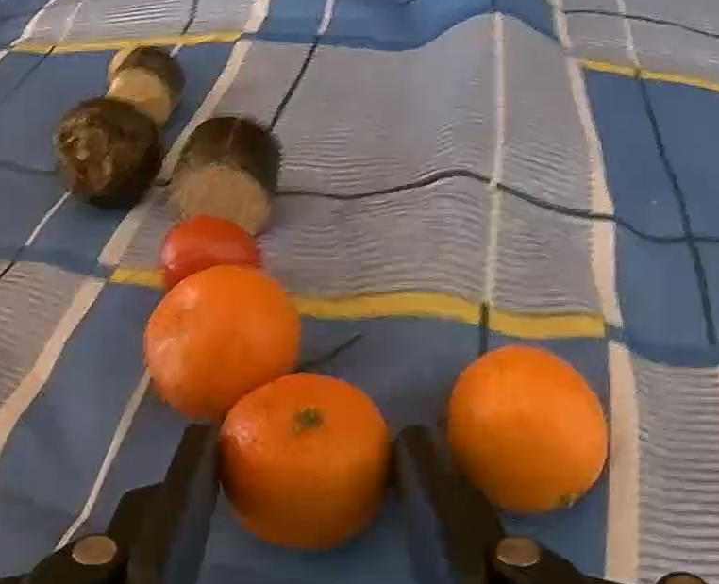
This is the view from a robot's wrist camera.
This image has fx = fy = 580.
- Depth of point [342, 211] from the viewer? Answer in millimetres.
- 198 mm
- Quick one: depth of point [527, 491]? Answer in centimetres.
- 11.9 cm
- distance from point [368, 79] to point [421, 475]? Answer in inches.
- 7.6 in
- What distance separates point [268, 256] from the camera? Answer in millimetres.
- 189 mm
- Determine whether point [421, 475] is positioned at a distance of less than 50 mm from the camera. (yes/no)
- No
